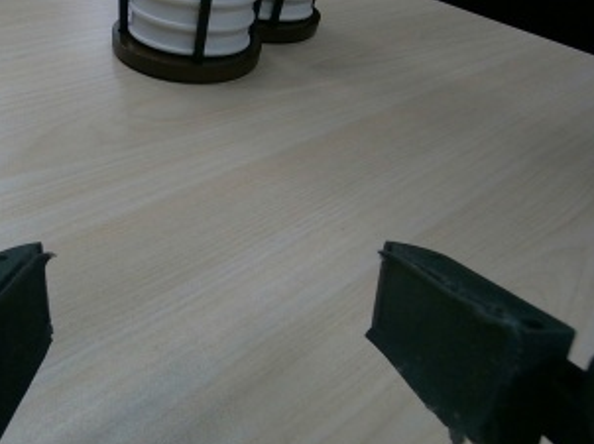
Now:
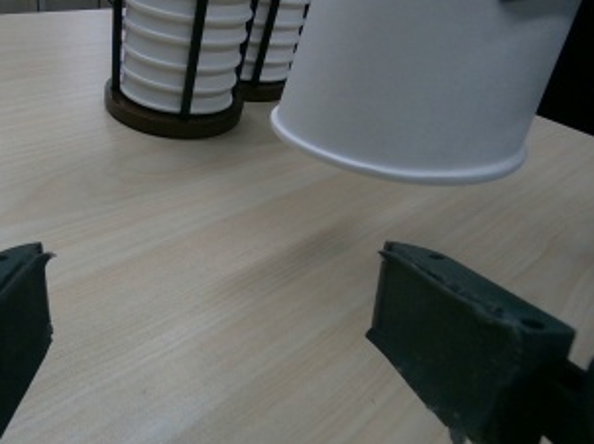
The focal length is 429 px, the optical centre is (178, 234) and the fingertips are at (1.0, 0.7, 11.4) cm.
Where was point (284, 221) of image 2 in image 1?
[304, 168]
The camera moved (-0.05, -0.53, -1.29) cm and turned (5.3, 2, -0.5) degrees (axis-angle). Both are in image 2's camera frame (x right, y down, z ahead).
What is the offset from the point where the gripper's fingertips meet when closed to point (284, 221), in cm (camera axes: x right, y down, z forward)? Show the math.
Same point in image 1: (304, 168)
Lens distortion: small
Without the rotation = (304, 168) rotated by (-5.3, -2, 0.5) degrees = (287, 210)
Disparity in y = 210 − 221 = -11 px
Pixels from centre = 210 − 234 = -24 px
Depth = (focal length × move down − pixels from centre × move ahead) / disparity = (429 × (-0.53) − (-24) × (-1.29)) / (-11) = (-227.37 − 30.96) / (-11) = -258.33 / (-11) = 23.5 cm
Right of the camera = (x − centre x) × depth / focal length = (284 − 178) × 23.5 / 429 = 5.8 cm
Down from the camera = (y − centre y) × depth / focal length = (221 − 234) × 23.5 / 429 = -0.7 cm
From the fingertips = (right, down, depth) − fingertips = (5.8, -0.7, 23.5) − (1.0, 0.7, 11.4) = (4.8, -1.4, 12.1) cm
Between the fingers? no
